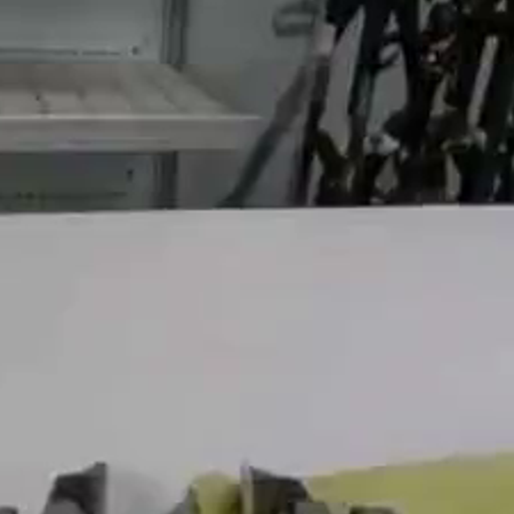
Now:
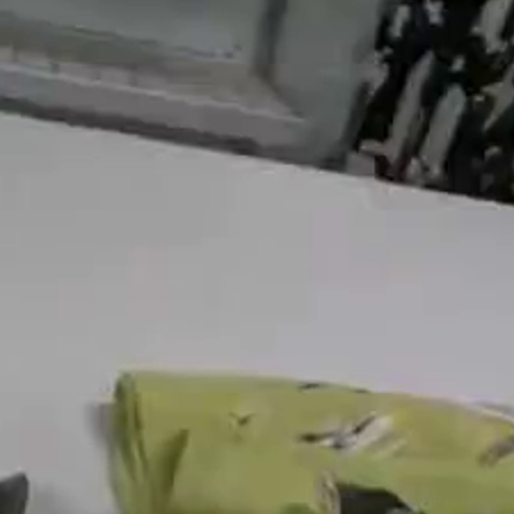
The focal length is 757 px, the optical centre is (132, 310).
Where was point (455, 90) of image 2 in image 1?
[396, 50]
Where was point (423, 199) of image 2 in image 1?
[473, 225]
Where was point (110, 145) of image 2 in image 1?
[63, 240]
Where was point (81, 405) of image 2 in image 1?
out of view
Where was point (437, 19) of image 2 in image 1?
out of view
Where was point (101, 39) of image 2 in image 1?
out of view
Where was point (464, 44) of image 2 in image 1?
out of view
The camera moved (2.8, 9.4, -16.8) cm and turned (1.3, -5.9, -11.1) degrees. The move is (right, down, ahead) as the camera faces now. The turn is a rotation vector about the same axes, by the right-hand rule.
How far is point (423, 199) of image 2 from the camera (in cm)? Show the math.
Same point in image 1: (473, 225)
Lens distortion: small
With the camera's turn undone = (473, 225) rotated by (-1.3, 5.9, 11.1) degrees = (580, 317)
Parallax in x = 580 - 423 = 157 px
Pixels from centre = 580 - 132 = 448 px
Depth = (focal length · move right - pixels from centre · move ahead) / parallax = (757 · 2.8 - 448 · (-16.8)) / 157 = (2119.6 - (-7526.4)) / 157 = 9646 / 157 = 61.4 cm
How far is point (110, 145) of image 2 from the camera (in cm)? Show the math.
Same point in image 1: (63, 240)
Lens distortion: small
With the camera's turn undone = (63, 240) rotated by (-1.3, 5.9, 11.1) degrees = (154, 253)
Parallax in y = 253 - 145 = 108 px
Pixels from centre = 253 - 310 = -57 px
Depth = (focal length · move down - pixels from centre · move ahead) / parallax = (757 · 9.4 - (-57) · (-16.8)) / 108 = (7115.8 - 957.6) / 108 = 6158.2 / 108 = 57.0 cm
